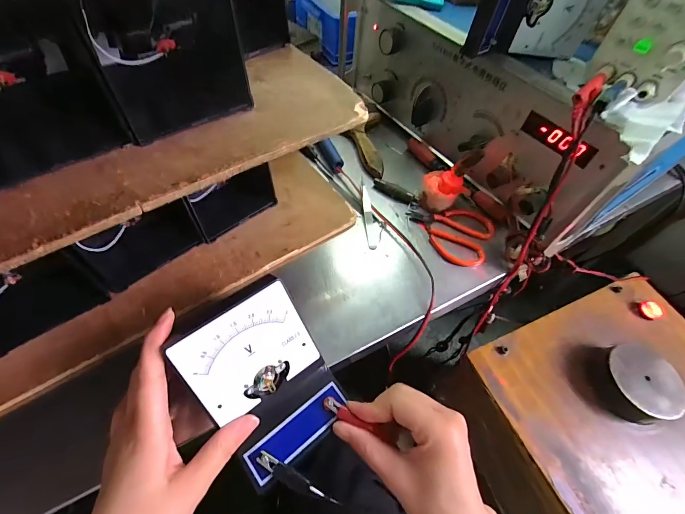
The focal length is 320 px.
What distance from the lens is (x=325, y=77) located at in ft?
1.07

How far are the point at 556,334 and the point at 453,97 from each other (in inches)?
14.27

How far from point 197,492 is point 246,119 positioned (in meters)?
0.28

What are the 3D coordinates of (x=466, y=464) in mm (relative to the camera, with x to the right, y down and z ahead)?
(90, 151, 236)

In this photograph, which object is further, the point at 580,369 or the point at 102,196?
the point at 580,369

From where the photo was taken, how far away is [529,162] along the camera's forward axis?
0.38 meters

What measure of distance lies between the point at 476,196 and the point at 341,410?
330 millimetres

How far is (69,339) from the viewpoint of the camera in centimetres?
29.3

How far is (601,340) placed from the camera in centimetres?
46.4

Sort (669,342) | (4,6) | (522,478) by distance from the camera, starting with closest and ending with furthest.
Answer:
(4,6), (522,478), (669,342)

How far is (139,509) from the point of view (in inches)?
7.77

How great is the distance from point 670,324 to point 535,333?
0.21 meters

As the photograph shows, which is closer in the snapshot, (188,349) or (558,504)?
(188,349)

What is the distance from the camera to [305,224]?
1.291 ft

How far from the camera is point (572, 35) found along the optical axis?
35.9cm

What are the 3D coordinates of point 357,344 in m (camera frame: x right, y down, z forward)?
(0.015, 0.088, 0.328)

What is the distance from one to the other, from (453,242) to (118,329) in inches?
14.66

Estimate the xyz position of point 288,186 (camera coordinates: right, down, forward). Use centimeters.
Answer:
(-7.3, -9.4, 43.4)

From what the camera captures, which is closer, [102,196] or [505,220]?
[102,196]

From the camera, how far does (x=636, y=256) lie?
1245mm

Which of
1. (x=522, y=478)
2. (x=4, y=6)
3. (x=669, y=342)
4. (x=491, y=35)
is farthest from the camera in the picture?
(x=669, y=342)

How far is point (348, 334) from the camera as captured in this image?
0.33 m

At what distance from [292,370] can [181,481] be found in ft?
0.33
